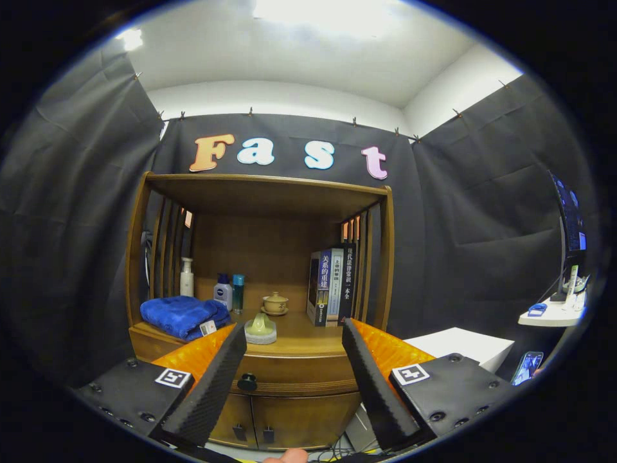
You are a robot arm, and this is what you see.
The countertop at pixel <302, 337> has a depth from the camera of 18.1 inches.
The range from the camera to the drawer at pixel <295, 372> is 13.2 inches.
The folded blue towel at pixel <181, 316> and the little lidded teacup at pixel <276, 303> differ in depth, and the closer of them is the folded blue towel.
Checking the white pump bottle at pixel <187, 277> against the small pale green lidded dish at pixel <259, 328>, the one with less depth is the small pale green lidded dish.
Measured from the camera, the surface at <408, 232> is 52.3 inches away.
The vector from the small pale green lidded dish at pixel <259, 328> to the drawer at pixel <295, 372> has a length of 5.4 inches.
